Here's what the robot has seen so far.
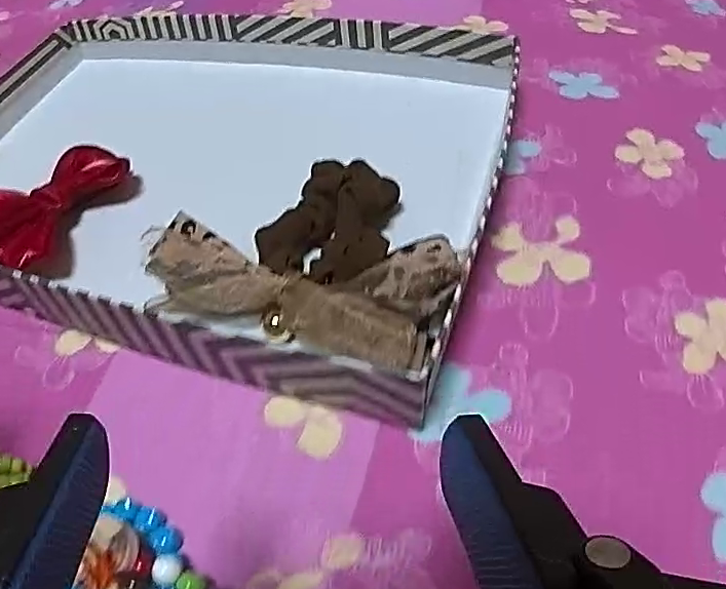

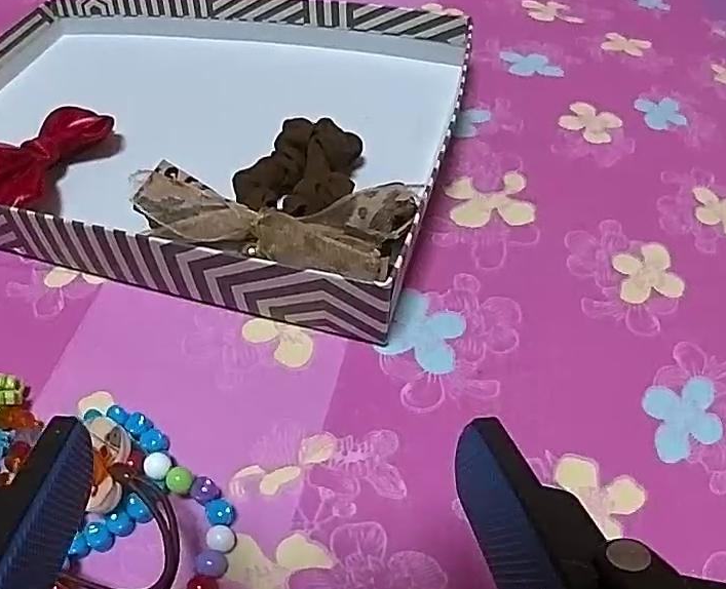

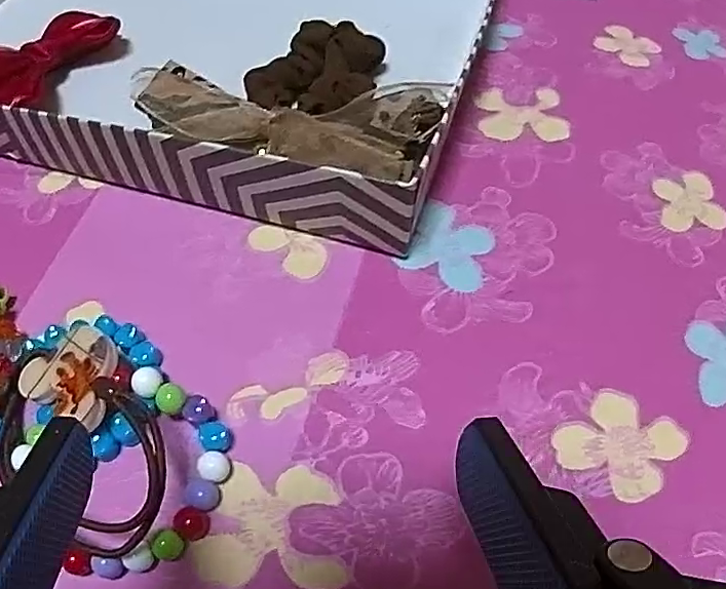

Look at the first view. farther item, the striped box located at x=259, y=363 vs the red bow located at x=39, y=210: The red bow
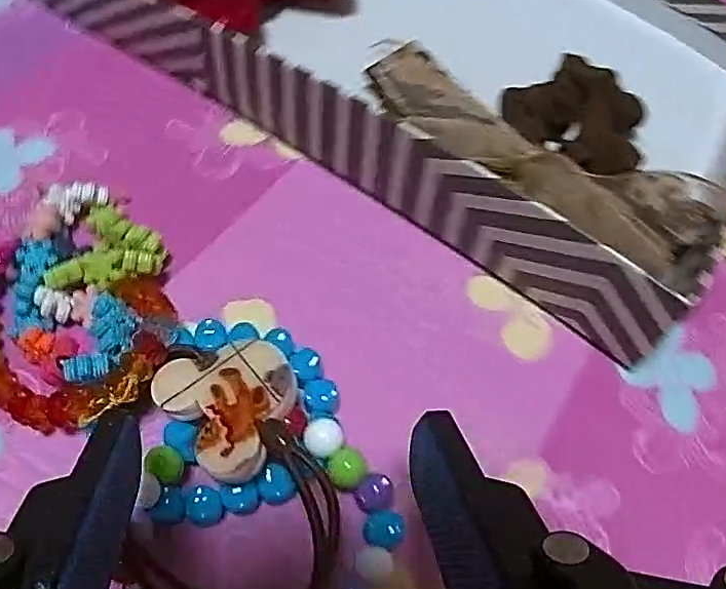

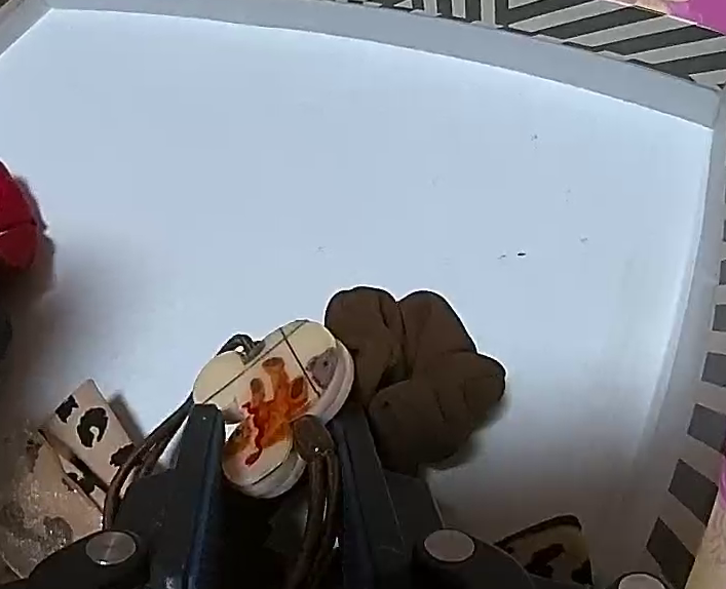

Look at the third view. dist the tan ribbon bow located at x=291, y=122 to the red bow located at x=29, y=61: 15.5 centimeters
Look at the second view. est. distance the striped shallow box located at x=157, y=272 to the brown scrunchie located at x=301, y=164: 8.6 centimeters
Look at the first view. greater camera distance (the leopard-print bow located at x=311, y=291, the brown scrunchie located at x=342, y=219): The brown scrunchie
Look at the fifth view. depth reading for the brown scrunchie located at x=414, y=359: 13.2 centimeters
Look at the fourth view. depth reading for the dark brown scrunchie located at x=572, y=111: 21.8 centimeters
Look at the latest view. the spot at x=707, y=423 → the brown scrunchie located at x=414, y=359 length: 6.2 centimeters
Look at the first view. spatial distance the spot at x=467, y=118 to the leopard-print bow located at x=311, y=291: 16.2 centimeters
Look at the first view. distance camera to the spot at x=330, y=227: 26.8 centimeters
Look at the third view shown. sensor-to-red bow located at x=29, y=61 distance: 27.1 centimeters
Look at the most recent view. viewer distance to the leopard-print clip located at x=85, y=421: 13.5 centimeters
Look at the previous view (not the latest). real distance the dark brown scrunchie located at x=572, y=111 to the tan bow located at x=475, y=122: 4.5 centimeters
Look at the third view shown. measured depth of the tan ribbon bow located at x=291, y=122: 22.9 centimeters
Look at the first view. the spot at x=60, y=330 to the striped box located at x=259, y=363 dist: 10.9 centimeters
